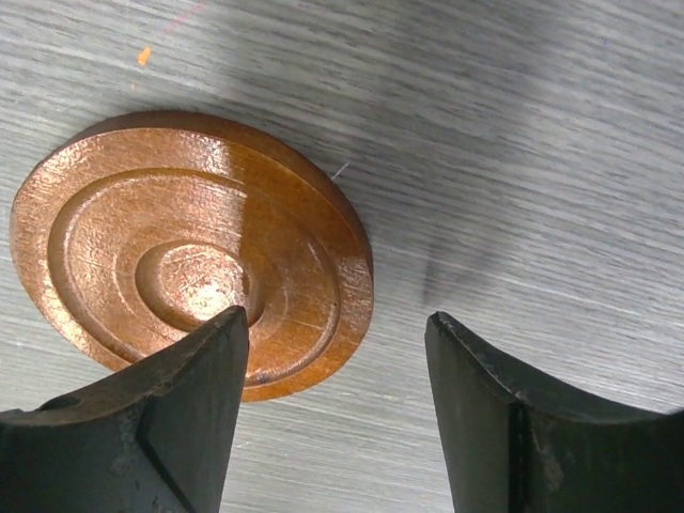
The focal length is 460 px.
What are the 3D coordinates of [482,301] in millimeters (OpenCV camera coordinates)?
(47, 15, 153)

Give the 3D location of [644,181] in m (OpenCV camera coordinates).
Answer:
(0.082, -0.020, 0.123)

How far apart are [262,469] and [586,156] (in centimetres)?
20.2

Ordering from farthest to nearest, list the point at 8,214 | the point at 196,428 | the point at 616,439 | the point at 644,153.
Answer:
the point at 8,214 > the point at 644,153 > the point at 196,428 > the point at 616,439

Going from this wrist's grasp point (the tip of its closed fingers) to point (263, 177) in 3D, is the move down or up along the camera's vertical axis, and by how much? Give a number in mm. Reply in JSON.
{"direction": "up", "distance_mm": 40}

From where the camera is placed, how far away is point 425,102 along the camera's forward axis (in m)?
0.11

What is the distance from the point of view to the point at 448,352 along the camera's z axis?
0.385 ft

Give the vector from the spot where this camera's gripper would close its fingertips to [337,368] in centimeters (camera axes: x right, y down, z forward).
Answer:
(0.0, 1.9, 1.2)

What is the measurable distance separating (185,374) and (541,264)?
0.11 metres

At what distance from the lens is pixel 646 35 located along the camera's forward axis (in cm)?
10.2

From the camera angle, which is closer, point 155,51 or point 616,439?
point 616,439

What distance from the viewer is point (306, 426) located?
0.20 meters

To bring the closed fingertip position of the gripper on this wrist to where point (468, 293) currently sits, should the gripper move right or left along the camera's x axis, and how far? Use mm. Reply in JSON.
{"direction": "right", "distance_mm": 43}

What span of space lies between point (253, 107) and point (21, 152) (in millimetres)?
67

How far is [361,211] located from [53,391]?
16.1 centimetres

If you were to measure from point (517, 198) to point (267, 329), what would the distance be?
0.09m

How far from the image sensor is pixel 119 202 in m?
0.13

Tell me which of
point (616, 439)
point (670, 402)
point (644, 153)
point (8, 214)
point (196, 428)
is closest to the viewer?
point (616, 439)

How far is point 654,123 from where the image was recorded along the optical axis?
4.47 inches

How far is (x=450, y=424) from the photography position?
0.12m

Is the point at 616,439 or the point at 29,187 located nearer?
the point at 616,439

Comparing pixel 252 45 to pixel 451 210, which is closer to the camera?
pixel 252 45

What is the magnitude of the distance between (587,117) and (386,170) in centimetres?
5.1

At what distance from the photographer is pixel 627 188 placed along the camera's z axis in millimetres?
125

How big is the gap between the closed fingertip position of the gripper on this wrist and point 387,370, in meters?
0.04

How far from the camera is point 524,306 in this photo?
0.15 m

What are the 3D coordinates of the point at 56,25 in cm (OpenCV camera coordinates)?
(-6.6, -5.3, 10.6)
